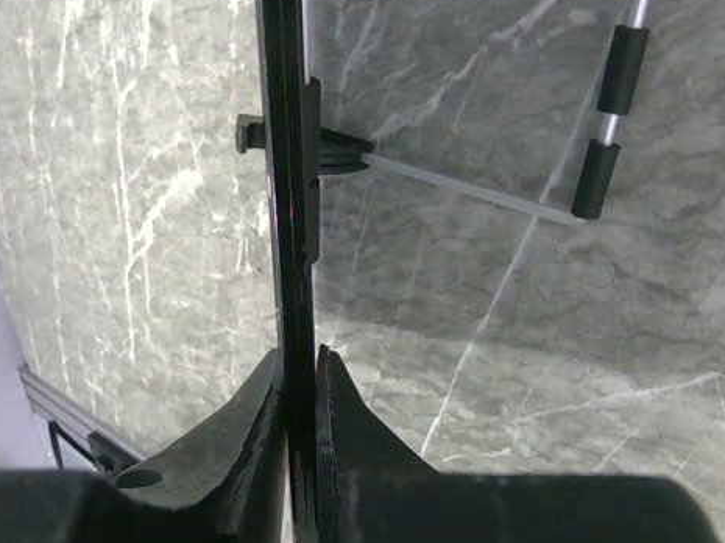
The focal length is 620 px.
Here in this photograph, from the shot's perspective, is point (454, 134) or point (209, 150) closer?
point (454, 134)

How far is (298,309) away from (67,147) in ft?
1.472

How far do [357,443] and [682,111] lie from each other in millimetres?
173

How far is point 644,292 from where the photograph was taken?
0.231 m

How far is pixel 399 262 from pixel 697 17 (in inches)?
6.15

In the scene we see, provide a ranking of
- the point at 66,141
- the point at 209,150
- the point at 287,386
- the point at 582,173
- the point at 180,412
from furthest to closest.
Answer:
the point at 180,412, the point at 66,141, the point at 209,150, the point at 582,173, the point at 287,386

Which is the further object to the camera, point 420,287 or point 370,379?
point 370,379

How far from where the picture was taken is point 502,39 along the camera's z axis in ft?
0.756

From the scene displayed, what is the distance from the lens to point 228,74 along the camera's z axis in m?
0.331

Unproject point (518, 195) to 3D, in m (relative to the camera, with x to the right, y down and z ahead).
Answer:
(0.062, -0.030, 0.249)

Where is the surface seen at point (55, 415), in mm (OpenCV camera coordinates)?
(-399, 187, 766)

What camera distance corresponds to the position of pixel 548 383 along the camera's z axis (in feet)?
0.894

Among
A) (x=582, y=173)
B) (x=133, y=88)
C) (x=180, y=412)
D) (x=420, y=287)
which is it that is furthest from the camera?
(x=180, y=412)

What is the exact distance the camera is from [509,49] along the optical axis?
23.0 cm

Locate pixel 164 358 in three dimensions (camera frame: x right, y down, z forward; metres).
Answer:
(-0.168, 0.073, 0.509)

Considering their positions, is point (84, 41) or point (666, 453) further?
point (84, 41)

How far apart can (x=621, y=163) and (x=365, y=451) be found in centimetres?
17.6

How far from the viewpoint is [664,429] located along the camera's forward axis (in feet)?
0.805

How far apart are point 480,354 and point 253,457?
0.220m

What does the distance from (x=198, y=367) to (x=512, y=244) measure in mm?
301

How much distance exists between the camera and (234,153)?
13.85 inches

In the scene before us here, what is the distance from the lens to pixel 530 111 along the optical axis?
0.234 meters

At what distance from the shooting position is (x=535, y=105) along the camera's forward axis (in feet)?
0.759
